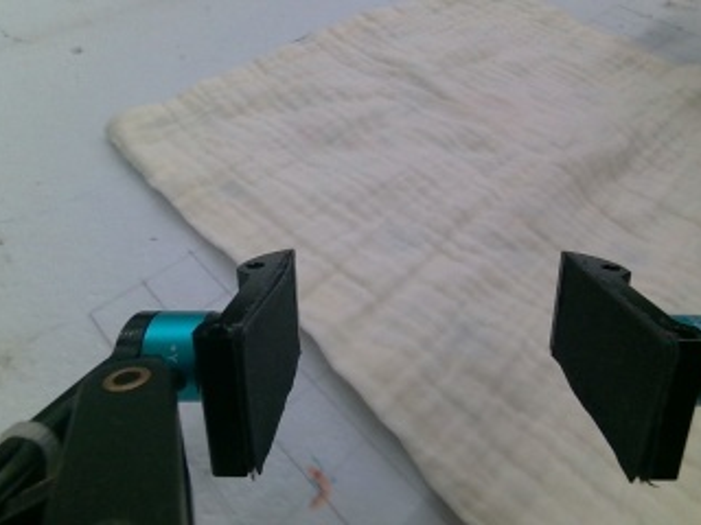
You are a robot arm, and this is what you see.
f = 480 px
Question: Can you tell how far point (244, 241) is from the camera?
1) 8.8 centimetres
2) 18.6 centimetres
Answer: 2

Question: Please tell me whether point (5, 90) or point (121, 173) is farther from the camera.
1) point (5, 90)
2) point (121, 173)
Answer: 1

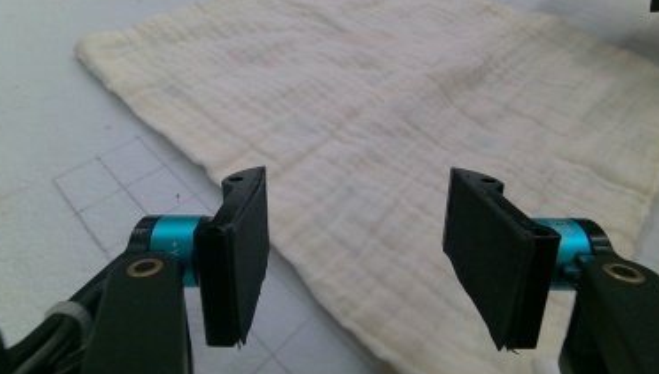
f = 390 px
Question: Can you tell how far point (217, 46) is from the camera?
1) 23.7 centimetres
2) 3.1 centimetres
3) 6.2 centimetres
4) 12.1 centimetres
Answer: 1

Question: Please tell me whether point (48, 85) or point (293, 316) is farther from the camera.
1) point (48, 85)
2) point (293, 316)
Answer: 1

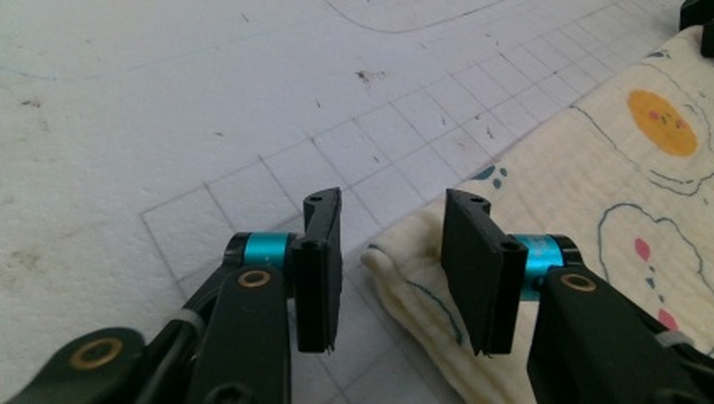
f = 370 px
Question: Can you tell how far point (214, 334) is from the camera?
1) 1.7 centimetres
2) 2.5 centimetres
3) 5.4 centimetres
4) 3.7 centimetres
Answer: 3

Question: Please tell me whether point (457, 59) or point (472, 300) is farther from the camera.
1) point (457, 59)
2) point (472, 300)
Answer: 1

